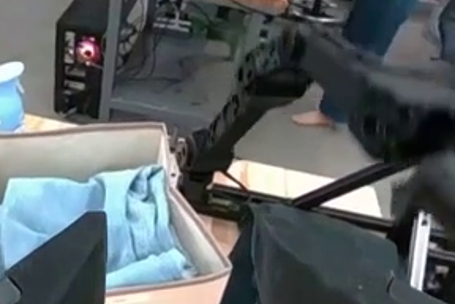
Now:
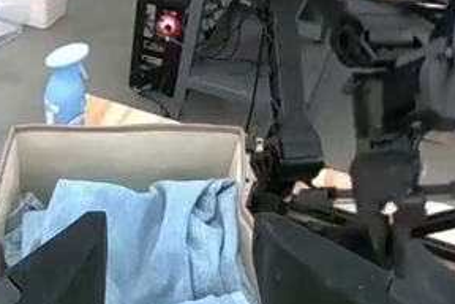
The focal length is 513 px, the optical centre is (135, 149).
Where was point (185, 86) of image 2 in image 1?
[109, 106]
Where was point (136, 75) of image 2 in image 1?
[61, 100]
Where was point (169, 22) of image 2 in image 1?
[89, 48]
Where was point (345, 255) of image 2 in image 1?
on the gripper
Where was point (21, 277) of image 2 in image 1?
on the gripper
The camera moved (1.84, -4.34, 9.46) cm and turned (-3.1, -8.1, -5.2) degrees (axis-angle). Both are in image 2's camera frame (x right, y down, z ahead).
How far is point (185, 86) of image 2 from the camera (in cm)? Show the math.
Same point in image 1: (109, 106)
Lens distortion: small
Without the rotation = (109, 106) rotated by (3.1, 8.1, 5.2) degrees = (187, 79)
Parallax in y = 79 - 86 = -7 px, too small to triangulate
Depth ≈ 253.1 cm
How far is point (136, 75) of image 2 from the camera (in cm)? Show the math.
Same point in image 1: (61, 100)
Lens distortion: small
Without the rotation = (61, 100) rotated by (3.1, 8.1, 5.2) degrees = (140, 69)
Parallax in y = 69 - 75 = -6 px, too small to triangulate
Depth ≈ 269.2 cm
